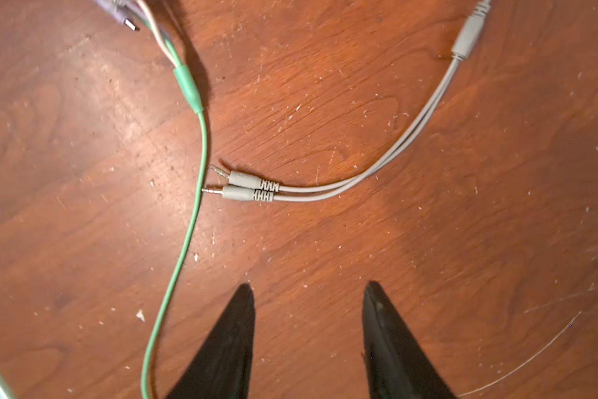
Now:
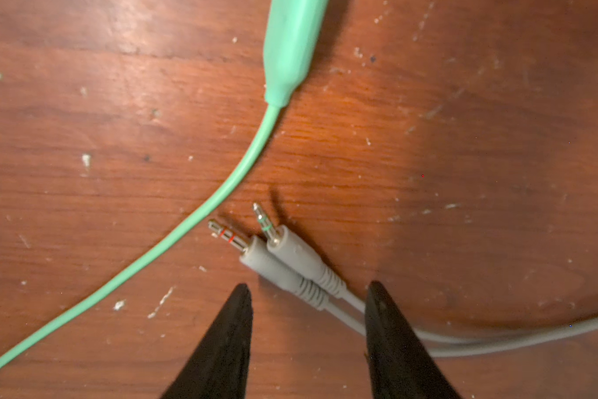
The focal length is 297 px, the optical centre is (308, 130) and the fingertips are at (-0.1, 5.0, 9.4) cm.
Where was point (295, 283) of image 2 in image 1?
[251, 194]
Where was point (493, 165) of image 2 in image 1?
[298, 80]
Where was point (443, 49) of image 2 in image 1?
[244, 57]
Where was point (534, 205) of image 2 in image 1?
[331, 83]
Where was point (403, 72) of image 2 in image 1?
[237, 74]
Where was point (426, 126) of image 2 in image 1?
[260, 85]
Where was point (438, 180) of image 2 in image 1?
[283, 101]
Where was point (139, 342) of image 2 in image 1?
[216, 278]
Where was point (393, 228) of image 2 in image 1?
[283, 134]
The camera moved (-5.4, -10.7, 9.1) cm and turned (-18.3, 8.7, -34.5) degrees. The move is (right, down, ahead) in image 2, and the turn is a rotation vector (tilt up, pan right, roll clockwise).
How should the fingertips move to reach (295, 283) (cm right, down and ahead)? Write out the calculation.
Match in image 1: (251, 194)
Lens distortion: small
Without the rotation = (251, 194) rotated by (18.3, -8.7, 34.5) degrees = (205, 45)
Shift in y = 45 - 283 = -238 px
Pixels from centre = 45 - 130 = -85 px
Depth = (focal length * move down - pixels from centre * move ahead) / shift = (297 * (-10.7) - (-85) * 9.1) / (-238) = (-3177.9 - (-773.5)) / (-238) = -2404.4 / (-238) = 10.1 cm
Right of the camera ≈ -0.4 cm
Down from the camera ≈ 4.9 cm
Offset = (right, down, depth) - fingertips = (-0.4, 4.9, 10.1) - (-0.1, 5.0, 9.4) = (-0.3, -0.1, 0.7) cm
Between the fingers? maybe
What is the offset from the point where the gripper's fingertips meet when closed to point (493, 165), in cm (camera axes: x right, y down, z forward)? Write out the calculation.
Match in image 1: (298, 80)
Lens distortion: small
Without the rotation = (298, 80) rotated by (18.3, -8.7, 34.5) degrees = (315, -32)
Shift in y = -32 - 165 = -197 px
Pixels from centre = -32 - 130 = -162 px
Depth = (focal length * move down - pixels from centre * move ahead) / shift = (297 * (-10.7) - (-162) * 9.1) / (-197) = (-3177.9 - (-1474.2)) / (-197) = -1703.7 / (-197) = 8.6 cm
Right of the camera = (x - centre x) * depth / focal length = (493 - 308) * 8.6 / 297 = 5.4 cm
Down from the camera = (y - centre y) * depth / focal length = (165 - 130) * 8.6 / 297 = 1.0 cm
Offset = (right, down, depth) - fingertips = (5.4, 1.0, 8.6) - (-0.1, 5.0, 9.4) = (5.5, -4.0, -0.8) cm
Between the fingers? no
